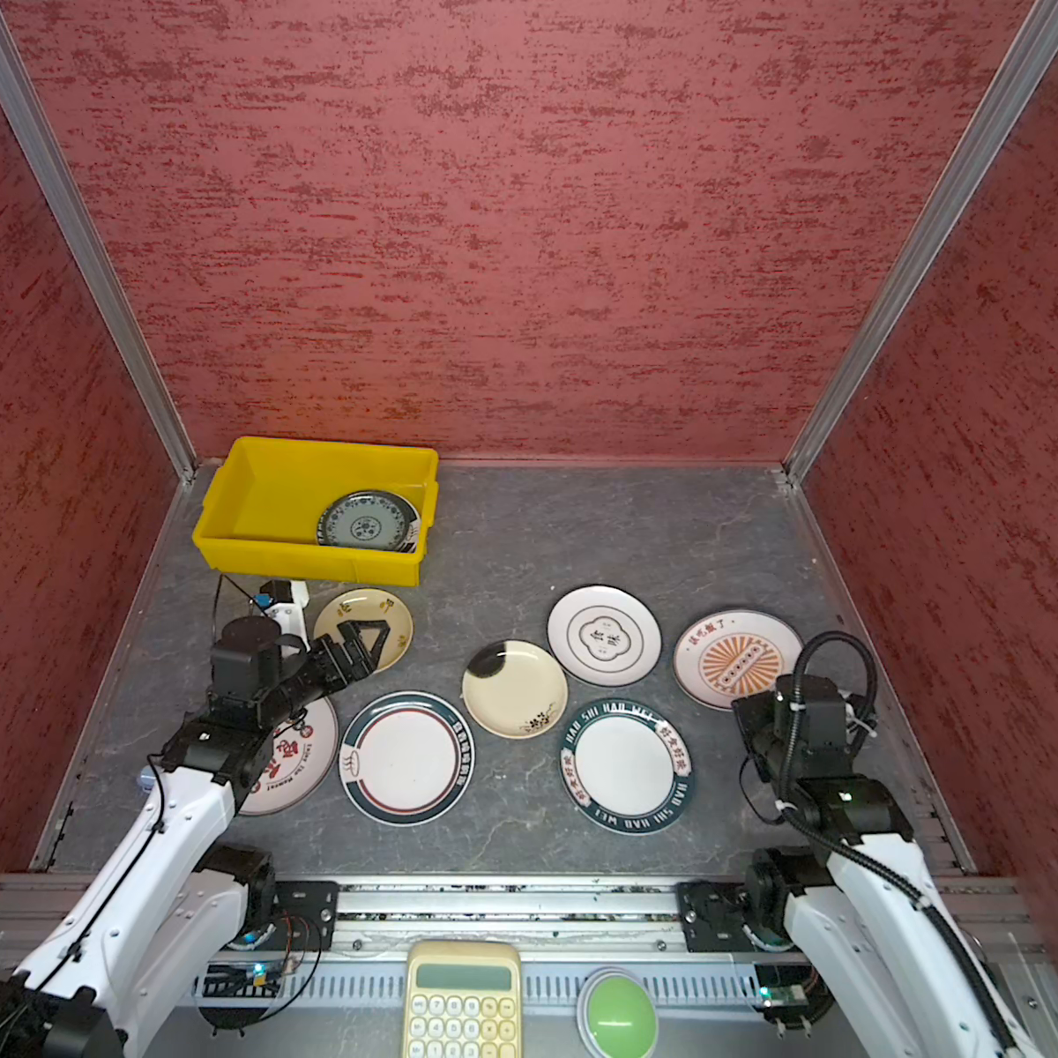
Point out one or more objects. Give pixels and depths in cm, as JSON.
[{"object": "blue floral rimmed plate", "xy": [353, 519], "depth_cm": 113.8}, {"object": "white plate dark green rim", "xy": [408, 543], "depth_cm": 109.7}, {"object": "aluminium base rail", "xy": [555, 935], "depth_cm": 74.2}, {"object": "cream plate with black blotch", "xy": [511, 689], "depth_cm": 93.8}, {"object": "green banded HAO SHI plate", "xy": [627, 766], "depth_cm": 87.4}, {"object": "white plate green red rim", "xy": [407, 759], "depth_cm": 86.9}]
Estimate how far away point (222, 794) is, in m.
0.55
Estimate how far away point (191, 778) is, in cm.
55.5
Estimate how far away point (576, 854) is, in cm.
80.5
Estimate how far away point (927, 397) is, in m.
0.95
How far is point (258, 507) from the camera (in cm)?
117.2
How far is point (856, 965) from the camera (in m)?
0.57
